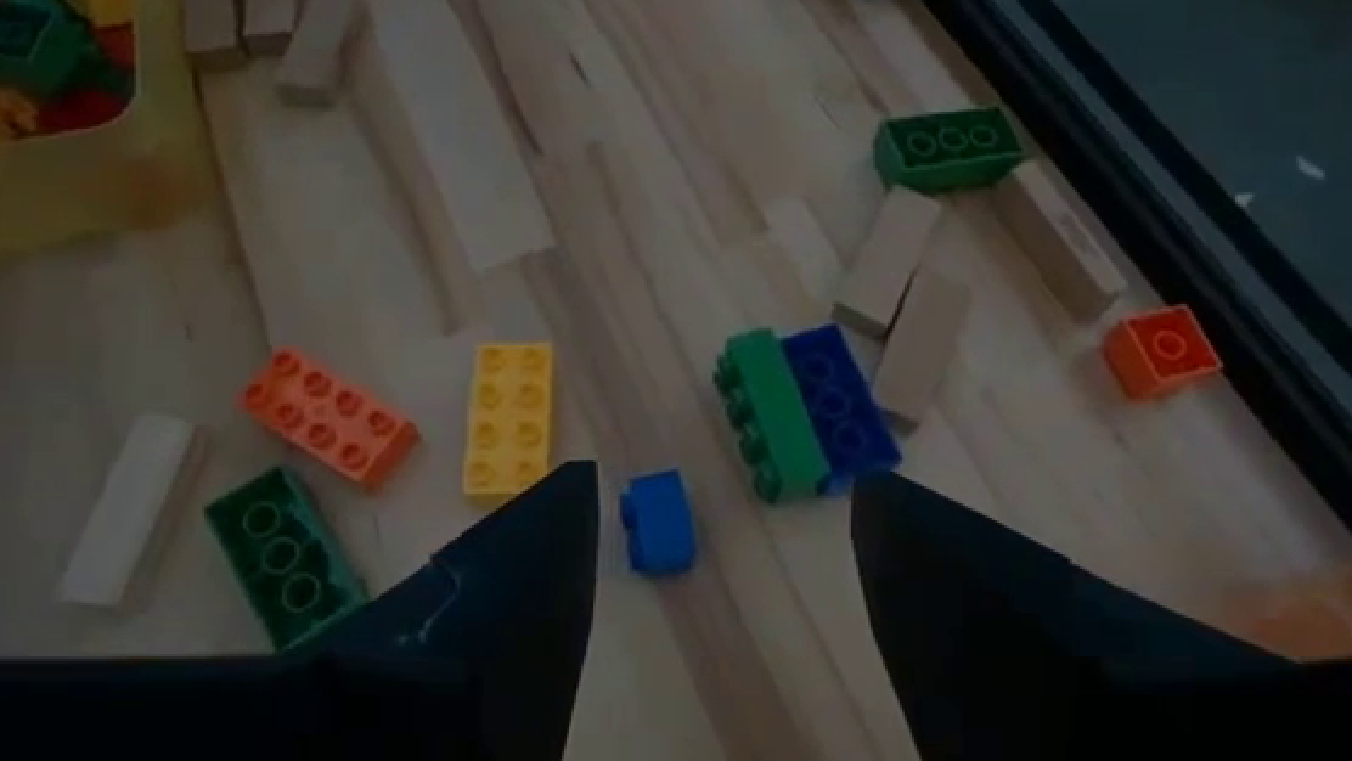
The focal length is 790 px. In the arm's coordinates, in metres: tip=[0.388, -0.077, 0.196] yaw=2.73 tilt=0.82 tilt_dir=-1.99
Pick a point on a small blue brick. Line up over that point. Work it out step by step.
Small blue brick: pixel (657, 521)
Going straight down, the gripper lands at: (682, 656)
Offset right in the image ≈ -0.009 m
Offset up in the image ≈ 0.043 m
Image right, in the arm's axes = (cos(yaw), sin(yaw)) = (cos(2.73), sin(2.73)) = (-0.916, 0.400)
Image up, in the arm's axes = (-sin(yaw), cos(yaw)) = (-0.400, -0.916)
Move = offset right × image right + offset up × image up = -0.009 × (-0.916, 0.400) + 0.043 × (-0.400, -0.916) = (-0.009, -0.043) m
Target = tip + move = (0.388, -0.077) + (-0.009, -0.043) = (0.379, -0.120) m
Length of the move = √((-0.009)² + (-0.043)²) = 0.044 m
Already lined up (within 0.02 m)? 0.044 ≥ 0.02, so no
